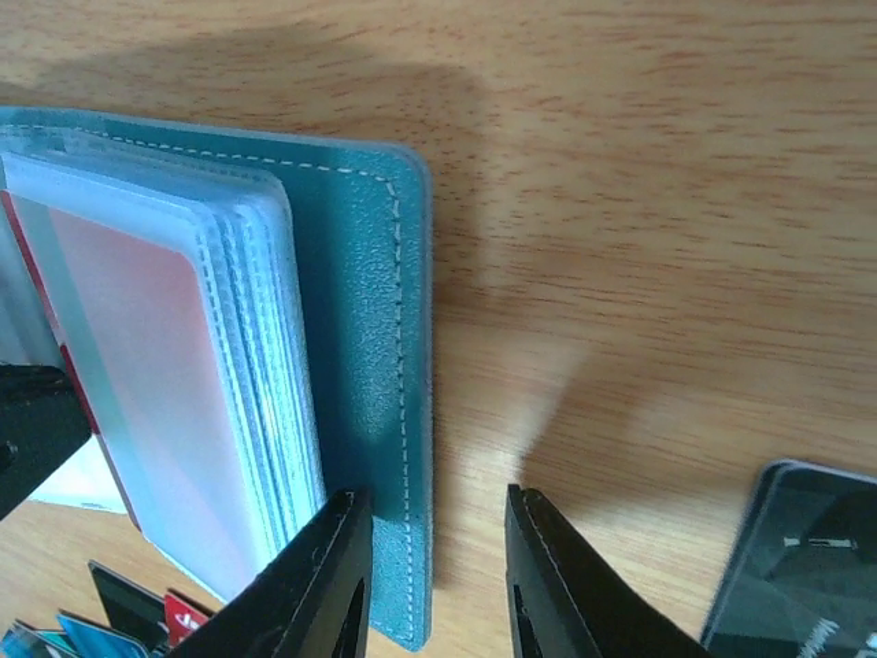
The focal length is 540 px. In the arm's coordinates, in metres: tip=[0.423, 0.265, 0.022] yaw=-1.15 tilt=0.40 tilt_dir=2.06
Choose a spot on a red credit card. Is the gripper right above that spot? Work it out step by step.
Red credit card: at (187, 616)
Going straight down, the gripper lands at: (438, 516)
Offset right in the picture ≈ -0.094 m
Offset up in the picture ≈ -0.094 m
Picture right, in the arm's axes = (cos(yaw), sin(yaw)) = (cos(-1.15), sin(-1.15)) = (0.408, -0.913)
Picture up, in the arm's axes = (-sin(yaw), cos(yaw)) = (0.913, 0.408)
Move = offset right * picture right + offset up * picture up = -0.094 * (0.408, -0.913) + (-0.094) * (0.913, 0.408) = (-0.124, 0.047) m
New position = tip + move = (0.423, 0.265) + (-0.124, 0.047) = (0.299, 0.312) m
Length of the move = sqrt((-0.124)^2 + 0.047^2) = 0.133 m
Lined up (within 0.02 m)? 0.133 >= 0.02, so no
